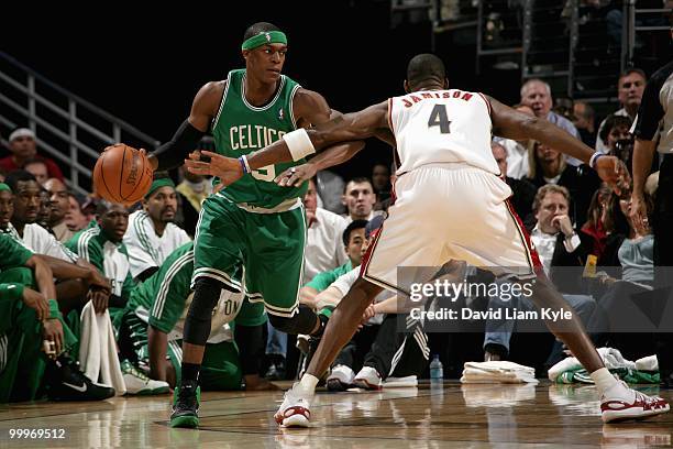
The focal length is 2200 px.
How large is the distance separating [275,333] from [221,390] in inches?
88.5

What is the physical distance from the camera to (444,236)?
961 cm

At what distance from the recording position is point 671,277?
14109 millimetres

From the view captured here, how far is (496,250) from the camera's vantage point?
31.7ft

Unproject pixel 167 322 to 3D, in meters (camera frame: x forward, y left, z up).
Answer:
(14.34, 1.10, -0.64)

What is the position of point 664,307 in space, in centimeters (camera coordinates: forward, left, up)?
(1472, -219, -55)

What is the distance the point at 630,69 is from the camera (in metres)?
18.4

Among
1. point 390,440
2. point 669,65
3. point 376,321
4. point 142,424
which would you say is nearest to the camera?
point 390,440

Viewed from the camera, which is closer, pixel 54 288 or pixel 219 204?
pixel 219 204

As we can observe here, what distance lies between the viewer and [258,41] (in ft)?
36.1

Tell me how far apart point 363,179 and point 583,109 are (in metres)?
2.63

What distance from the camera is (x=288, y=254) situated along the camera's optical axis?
11.4 meters

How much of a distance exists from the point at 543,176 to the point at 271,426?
8.70m

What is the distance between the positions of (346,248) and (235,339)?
179 cm

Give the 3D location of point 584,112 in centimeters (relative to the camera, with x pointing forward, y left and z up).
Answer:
(2000, -225, 101)

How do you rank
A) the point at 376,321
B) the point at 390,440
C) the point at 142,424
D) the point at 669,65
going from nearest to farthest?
the point at 390,440 → the point at 142,424 → the point at 669,65 → the point at 376,321

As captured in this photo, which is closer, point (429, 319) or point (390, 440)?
point (390, 440)

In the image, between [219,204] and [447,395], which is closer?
[219,204]

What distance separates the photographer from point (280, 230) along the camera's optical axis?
11.4 meters

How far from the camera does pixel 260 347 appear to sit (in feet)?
49.6

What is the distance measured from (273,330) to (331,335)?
7.50m

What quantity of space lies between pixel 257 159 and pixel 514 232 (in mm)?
1173

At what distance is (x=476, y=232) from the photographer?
9594 millimetres
